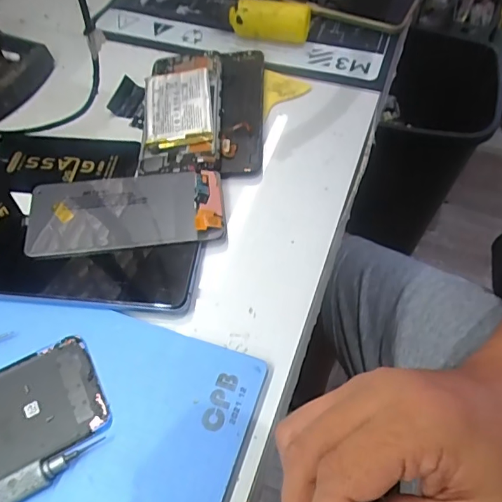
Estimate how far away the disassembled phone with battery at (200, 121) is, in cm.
44.6
